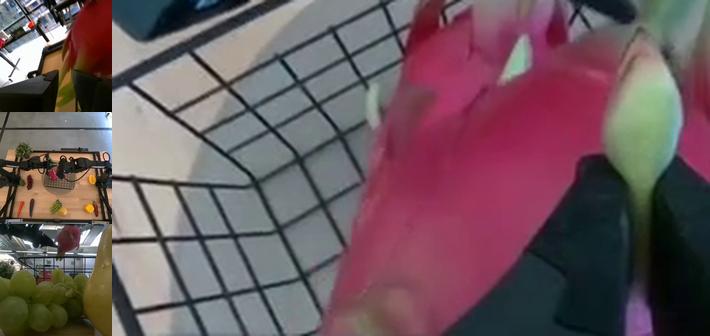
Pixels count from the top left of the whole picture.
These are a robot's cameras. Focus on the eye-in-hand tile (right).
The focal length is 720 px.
quick q: the green scale at pixel column 640, row 122 under 20 centimeters from the cam? (Y/N)
Y
What's the depth to the spot at column 363, row 51? Report lengths in cm.
41.5
How far into the scene is the spot at column 669, row 135, counting from the camera? Report lengths in cm.
9.9
I want to know how far the spot at column 642, row 131 is from the spot at column 243, row 215. Report lengths in cm.
32.8
What distance separates the spot at column 289, row 270 from the camera? Report lengths in cm.
39.4
What's the straight distance from the spot at column 289, row 270 over to the green scale at pixel column 640, row 122? Report lengths in cm.
31.5
